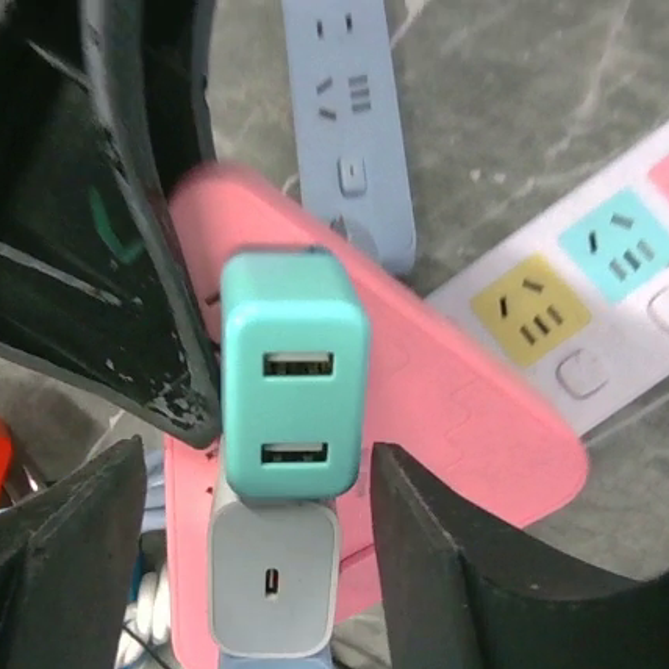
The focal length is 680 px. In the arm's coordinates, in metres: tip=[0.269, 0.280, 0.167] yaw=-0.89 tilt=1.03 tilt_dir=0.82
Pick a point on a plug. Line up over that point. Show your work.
Plug: pixel (294, 313)
Spot straight below the gripper: (259, 457)
Offset right in the image ≈ 0.015 m
Offset up in the image ≈ 0.024 m
Image right, in the arm's axes = (cos(yaw), sin(yaw)) = (cos(-0.89), sin(-0.89)) = (0.629, -0.777)
Image up, in the arm's axes = (-sin(yaw), cos(yaw)) = (0.777, 0.629)
Move = offset right × image right + offset up × image up = 0.015 × (0.629, -0.777) + 0.024 × (0.777, 0.629) = (0.028, 0.003) m
Target = tip + move = (0.269, 0.280) + (0.028, 0.003) = (0.297, 0.283) m
Distance to move = √(0.028² + 0.003²) = 0.028 m
Lined up to begin with (within 0.02 m)? 0.028 ≥ 0.02, so no
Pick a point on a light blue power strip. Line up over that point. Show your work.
Light blue power strip: pixel (339, 55)
Spot straight below the gripper: (259, 457)
Offset right in the image ≈ 0.001 m
Offset up in the image ≈ 0.174 m
Image right, in the arm's axes = (cos(yaw), sin(yaw)) = (cos(-0.89), sin(-0.89)) = (0.629, -0.777)
Image up, in the arm's axes = (-sin(yaw), cos(yaw)) = (0.777, 0.629)
Move = offset right × image right + offset up × image up = 0.001 × (0.629, -0.777) + 0.174 × (0.777, 0.629) = (0.136, 0.109) m
Target = tip + move = (0.269, 0.280) + (0.136, 0.109) = (0.405, 0.389) m
Distance to move = √(0.136² + 0.109²) = 0.174 m
Lined up to begin with (within 0.02 m)? 0.174 ≥ 0.02, so no
